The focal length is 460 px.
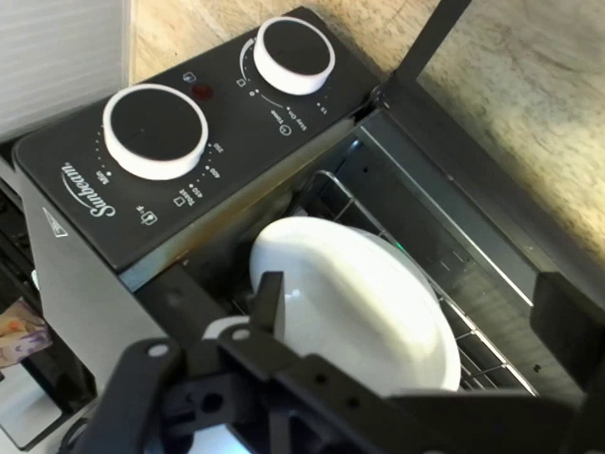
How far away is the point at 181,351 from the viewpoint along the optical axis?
0.108 metres

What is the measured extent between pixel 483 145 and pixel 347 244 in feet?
0.383

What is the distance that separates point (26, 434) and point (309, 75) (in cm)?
194.3

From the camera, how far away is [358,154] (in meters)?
0.300

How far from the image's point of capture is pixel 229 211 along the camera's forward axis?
223 millimetres

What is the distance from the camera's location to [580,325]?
0.127m

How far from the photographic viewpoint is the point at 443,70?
0.270m

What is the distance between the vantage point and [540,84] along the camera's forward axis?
24.0cm

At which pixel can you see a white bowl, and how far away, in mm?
(358, 309), 293 mm

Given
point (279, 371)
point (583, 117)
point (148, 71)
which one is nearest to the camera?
point (279, 371)

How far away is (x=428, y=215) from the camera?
0.927ft

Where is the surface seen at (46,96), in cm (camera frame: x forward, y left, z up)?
(164.6, 88.4, 45.2)

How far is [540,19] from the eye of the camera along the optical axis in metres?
0.225

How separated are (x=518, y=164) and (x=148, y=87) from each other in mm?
207

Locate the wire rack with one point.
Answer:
(474, 332)

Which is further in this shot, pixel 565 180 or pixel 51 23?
pixel 51 23

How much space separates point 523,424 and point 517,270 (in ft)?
0.650

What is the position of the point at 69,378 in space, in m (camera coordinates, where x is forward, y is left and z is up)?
(1.677, 0.826, -0.539)

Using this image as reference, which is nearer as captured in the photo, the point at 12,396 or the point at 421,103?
the point at 421,103
